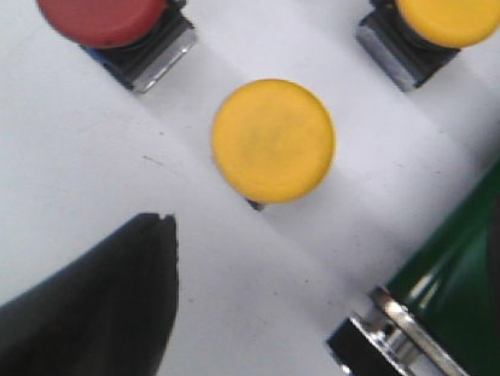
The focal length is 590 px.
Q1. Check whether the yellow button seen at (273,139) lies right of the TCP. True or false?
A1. False

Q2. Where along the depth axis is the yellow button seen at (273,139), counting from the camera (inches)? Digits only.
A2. 7.1

